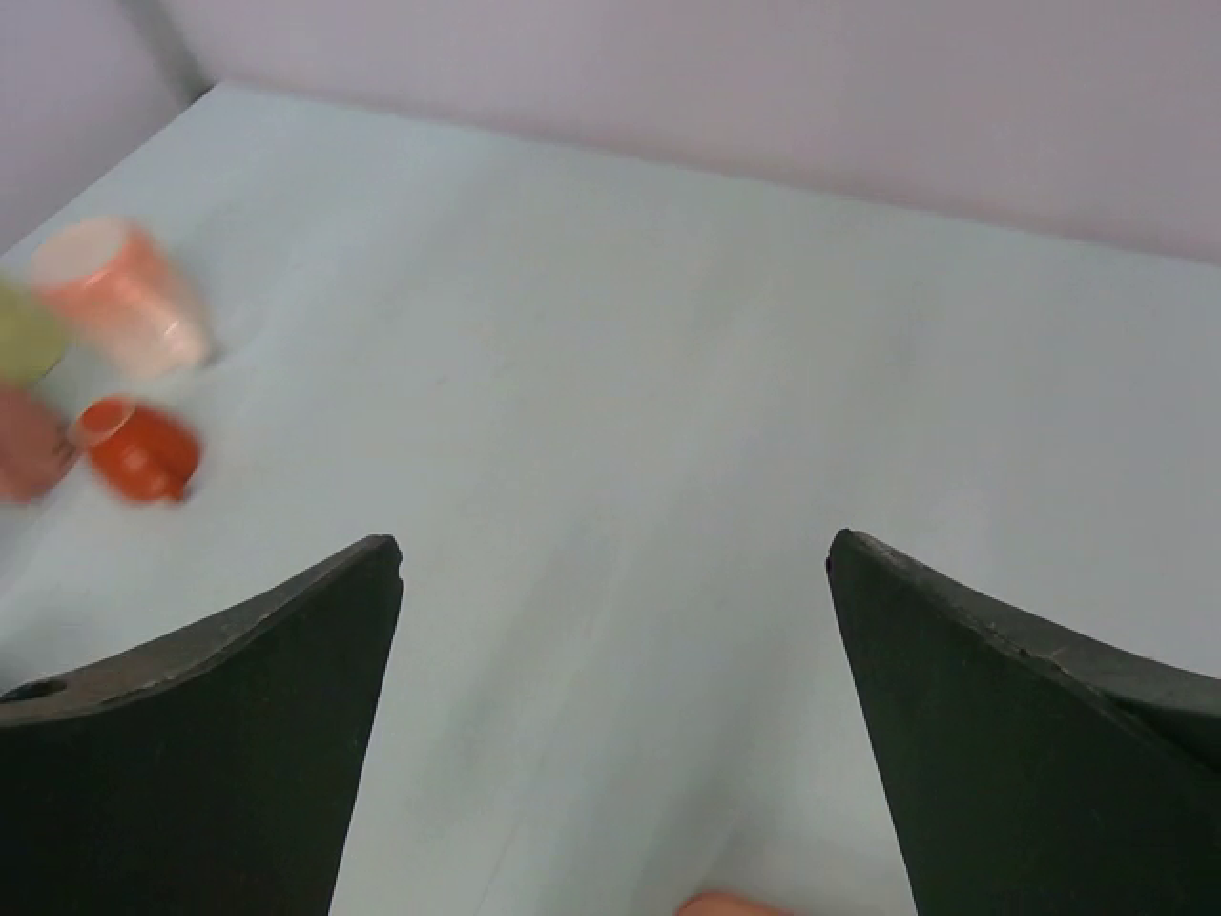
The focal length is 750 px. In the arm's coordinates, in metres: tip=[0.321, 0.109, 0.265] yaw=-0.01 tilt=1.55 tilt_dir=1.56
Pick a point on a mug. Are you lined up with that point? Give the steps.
Mug: at (138, 447)
Where the gripper would land if lowered vertically: (679, 823)
Gap right in the image ≈ -0.327 m
Gap up in the image ≈ 0.214 m
Image right, in the arm's axes = (cos(yaw), sin(yaw)) = (cos(-0.01), sin(-0.01)) = (1.000, -0.010)
Image up, in the arm's axes = (-sin(yaw), cos(yaw)) = (0.010, 1.000)
Move = gap right · image right + gap up · image up = -0.327 · (1.000, -0.010) + 0.214 · (0.010, 1.000) = (-0.325, 0.217) m
Goal = tip + move = (0.321, 0.109) + (-0.325, 0.217) = (-0.004, 0.326) m
Distance to move = √((-0.325)² + 0.217²) = 0.391 m
Lined up (within 0.02 m)? 0.391 ≥ 0.02, so no
